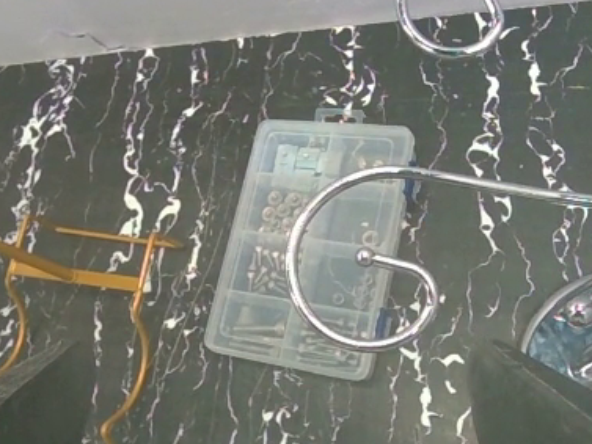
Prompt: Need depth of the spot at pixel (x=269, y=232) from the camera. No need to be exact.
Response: 56cm

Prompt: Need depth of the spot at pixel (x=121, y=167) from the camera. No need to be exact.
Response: 68cm

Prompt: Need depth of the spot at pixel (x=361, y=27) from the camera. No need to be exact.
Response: 64cm

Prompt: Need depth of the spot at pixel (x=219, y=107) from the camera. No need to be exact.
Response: 66cm

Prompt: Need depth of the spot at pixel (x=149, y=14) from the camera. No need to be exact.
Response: 68cm

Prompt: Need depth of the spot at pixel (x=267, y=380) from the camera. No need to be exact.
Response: 55cm

